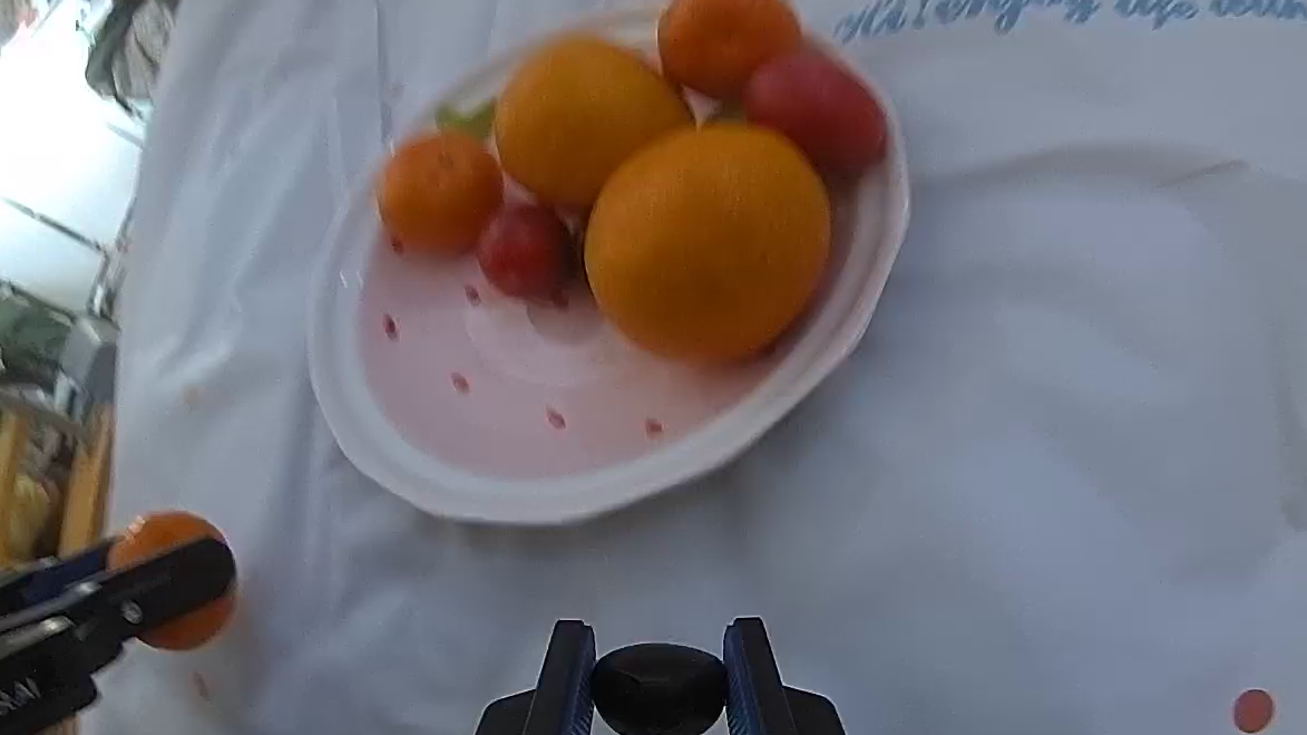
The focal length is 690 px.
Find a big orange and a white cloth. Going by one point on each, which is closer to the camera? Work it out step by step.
Big orange: pixel (708, 237), depth ≈ 14.3 cm
White cloth: pixel (1202, 403), depth ≈ 12.3 cm
Compare the depths: 12.3 < 14.3
Answer: white cloth
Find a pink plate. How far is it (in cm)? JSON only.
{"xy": [478, 403], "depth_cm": 21.1}
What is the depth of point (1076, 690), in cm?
12.1
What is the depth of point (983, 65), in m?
0.166
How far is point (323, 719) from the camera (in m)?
0.192
